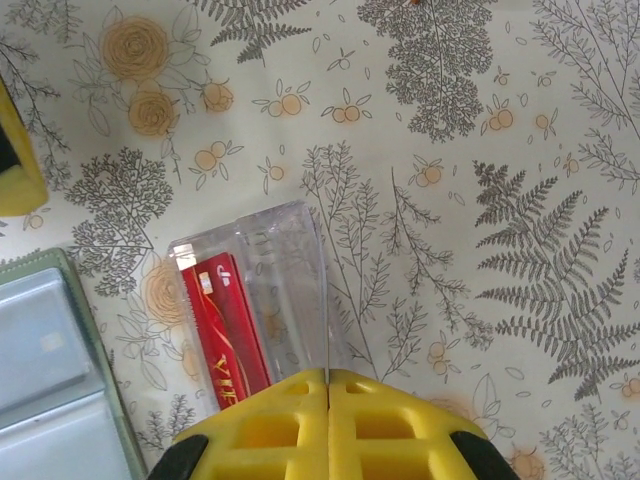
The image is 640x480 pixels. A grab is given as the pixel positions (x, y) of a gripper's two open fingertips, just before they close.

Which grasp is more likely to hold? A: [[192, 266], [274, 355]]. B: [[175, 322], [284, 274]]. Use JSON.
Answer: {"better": "B", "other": "too_narrow"}

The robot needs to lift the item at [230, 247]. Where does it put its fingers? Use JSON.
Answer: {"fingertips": [[178, 326], [285, 286]]}

